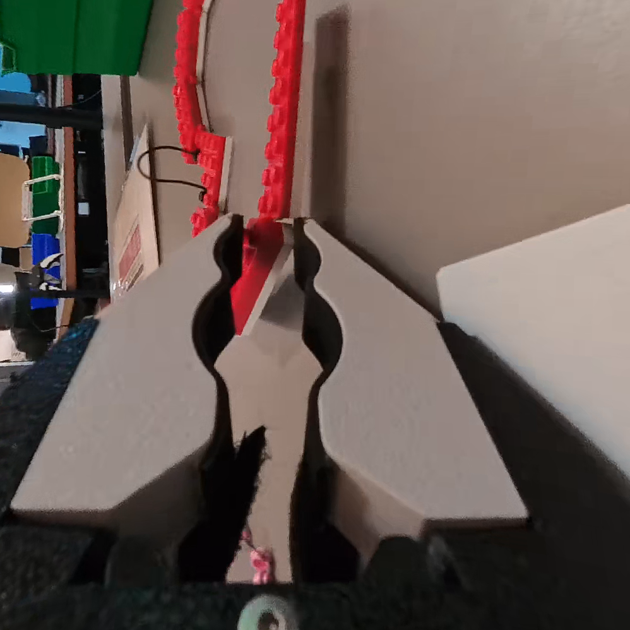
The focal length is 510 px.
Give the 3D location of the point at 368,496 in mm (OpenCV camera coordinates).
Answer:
(7, 23, 70)

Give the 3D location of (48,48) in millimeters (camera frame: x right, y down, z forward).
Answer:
(-197, -198, 341)

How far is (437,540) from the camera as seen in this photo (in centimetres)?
6.6

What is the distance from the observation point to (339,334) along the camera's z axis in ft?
0.311

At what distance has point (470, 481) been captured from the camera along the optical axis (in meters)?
0.072

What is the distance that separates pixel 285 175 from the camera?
135mm

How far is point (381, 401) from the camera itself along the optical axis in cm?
8.2

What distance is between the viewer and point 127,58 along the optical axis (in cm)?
37.5

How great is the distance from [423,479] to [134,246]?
0.380m

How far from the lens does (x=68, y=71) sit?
0.367m

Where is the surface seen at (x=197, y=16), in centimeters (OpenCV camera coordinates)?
(-5.6, -14.1, 22.4)

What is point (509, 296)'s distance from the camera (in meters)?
0.094

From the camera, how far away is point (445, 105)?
104mm

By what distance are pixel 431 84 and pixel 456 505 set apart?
0.083m
